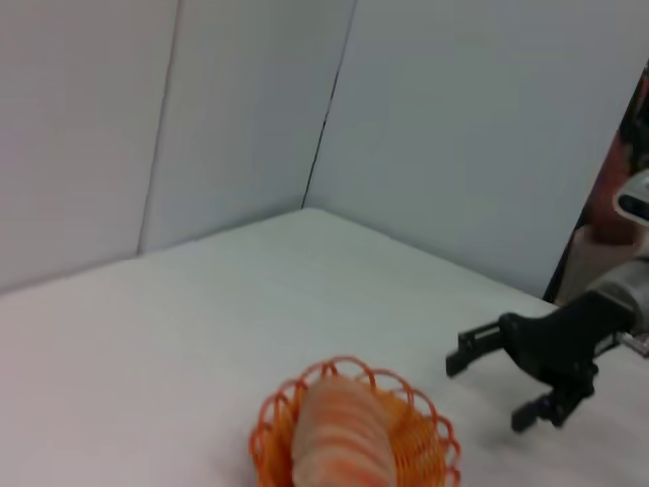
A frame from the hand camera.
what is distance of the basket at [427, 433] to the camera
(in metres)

0.428 m

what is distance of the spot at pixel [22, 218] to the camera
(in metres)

0.483 m

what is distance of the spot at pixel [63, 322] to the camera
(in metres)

0.485 m

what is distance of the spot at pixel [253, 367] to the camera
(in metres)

0.497 m

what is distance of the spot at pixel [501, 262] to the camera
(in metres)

0.866 m

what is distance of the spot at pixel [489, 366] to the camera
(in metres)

0.616 m

